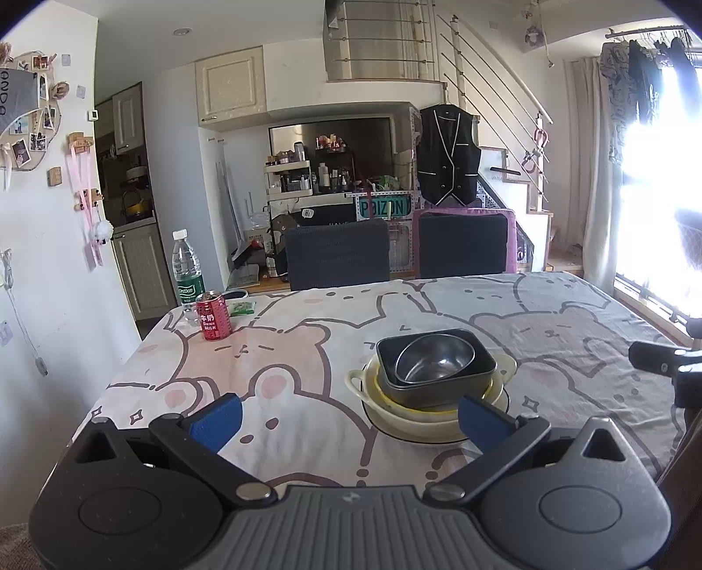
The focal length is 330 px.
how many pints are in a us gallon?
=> there are 8 pints in a us gallon.
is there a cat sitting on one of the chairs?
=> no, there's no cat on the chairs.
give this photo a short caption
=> stacked dishes on a dining table
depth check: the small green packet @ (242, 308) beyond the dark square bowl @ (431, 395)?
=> yes
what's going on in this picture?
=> a two-jawed gripper faces a table with a cartoon-print cloth, holding nested dishes, a water bottle and a red can, with chairs, shelves and a staircase behind.
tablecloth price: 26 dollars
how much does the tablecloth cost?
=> the tablecloth costs 26 dollars.
